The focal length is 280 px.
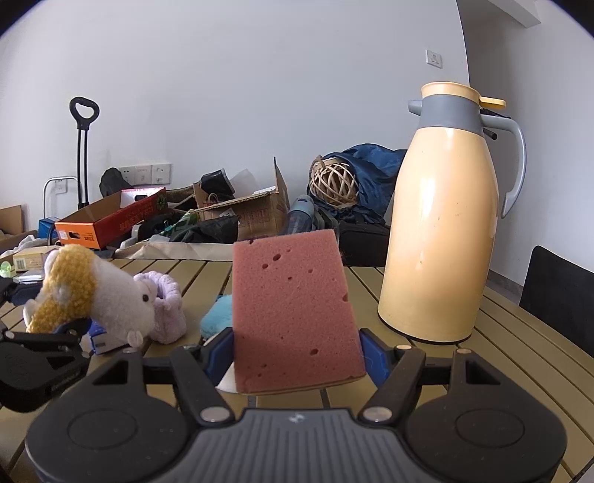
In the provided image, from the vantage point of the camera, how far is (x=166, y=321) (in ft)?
0.84

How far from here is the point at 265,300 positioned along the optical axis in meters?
0.15

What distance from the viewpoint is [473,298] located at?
0.920 ft

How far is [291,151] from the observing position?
3.414ft

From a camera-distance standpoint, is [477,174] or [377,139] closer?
[477,174]

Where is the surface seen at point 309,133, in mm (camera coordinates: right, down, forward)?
(43, -543, 1025)

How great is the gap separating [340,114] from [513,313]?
0.98m

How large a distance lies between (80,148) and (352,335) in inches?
48.64

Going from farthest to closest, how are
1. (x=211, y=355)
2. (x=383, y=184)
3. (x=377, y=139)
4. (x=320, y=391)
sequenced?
(x=377, y=139) → (x=383, y=184) → (x=320, y=391) → (x=211, y=355)

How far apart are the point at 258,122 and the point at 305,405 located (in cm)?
106.7

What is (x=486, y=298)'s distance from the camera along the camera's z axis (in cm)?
43.3

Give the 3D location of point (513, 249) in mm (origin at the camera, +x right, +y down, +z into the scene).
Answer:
(1838, -158, 1834)

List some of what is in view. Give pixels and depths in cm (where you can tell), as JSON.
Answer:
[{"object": "tall cream thermos jug", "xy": [442, 230], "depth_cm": 26.5}, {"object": "pink sponge", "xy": [293, 312], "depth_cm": 14.1}, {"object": "black chair", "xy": [557, 290]}]

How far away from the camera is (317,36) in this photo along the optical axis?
0.90 m

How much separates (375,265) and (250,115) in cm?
76.3

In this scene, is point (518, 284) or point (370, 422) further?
point (518, 284)

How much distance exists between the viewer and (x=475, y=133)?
243 millimetres

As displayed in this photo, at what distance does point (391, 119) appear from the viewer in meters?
1.03
